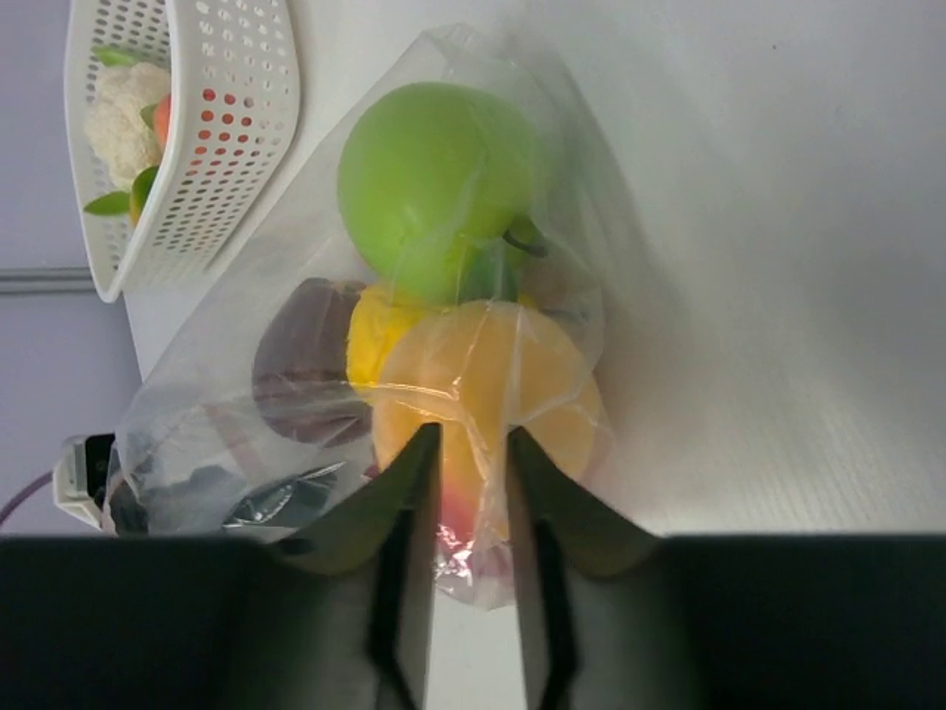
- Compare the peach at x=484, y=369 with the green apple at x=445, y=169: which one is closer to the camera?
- The peach
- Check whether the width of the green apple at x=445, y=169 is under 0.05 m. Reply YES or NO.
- NO
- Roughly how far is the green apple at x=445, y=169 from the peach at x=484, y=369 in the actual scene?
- Approximately 0.069 m
